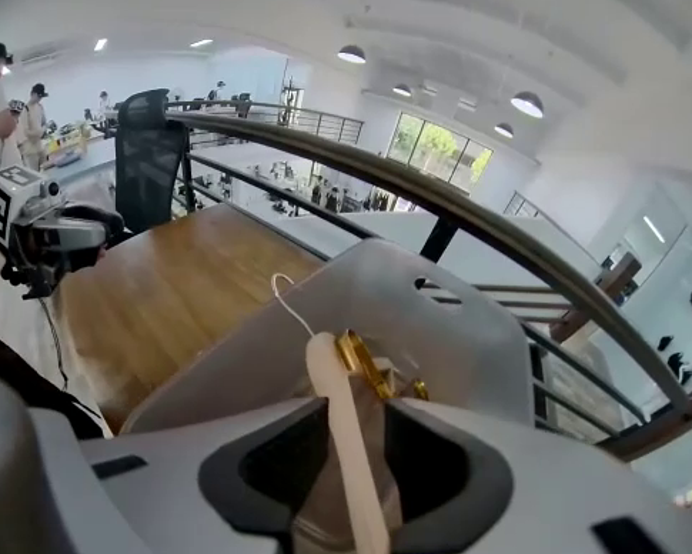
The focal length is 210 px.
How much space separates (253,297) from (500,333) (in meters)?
0.471

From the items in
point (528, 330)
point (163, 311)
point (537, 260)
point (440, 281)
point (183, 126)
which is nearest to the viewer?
point (440, 281)

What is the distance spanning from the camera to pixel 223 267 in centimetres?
51.1

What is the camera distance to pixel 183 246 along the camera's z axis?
0.532 metres

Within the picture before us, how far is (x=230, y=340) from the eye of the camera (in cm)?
15.3

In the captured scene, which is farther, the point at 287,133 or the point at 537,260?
the point at 287,133

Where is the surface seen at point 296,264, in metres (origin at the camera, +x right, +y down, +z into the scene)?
(-0.136, -0.034, 0.580)

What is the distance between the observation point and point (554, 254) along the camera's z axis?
0.420 metres

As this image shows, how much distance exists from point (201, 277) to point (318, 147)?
486mm

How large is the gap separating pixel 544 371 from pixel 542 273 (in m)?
1.870

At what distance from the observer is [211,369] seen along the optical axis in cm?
14.0

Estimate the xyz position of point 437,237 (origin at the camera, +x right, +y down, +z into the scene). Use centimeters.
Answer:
(25.1, -11.1, 56.0)

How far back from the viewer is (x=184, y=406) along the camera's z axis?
11.9cm

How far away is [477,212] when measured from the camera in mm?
471

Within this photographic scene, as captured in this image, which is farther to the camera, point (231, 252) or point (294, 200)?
point (294, 200)

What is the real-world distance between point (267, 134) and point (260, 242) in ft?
1.280

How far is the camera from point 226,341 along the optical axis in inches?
5.90

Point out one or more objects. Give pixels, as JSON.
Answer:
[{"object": "pale wooden hanger bar", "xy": [340, 394]}, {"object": "container", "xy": [471, 344]}]
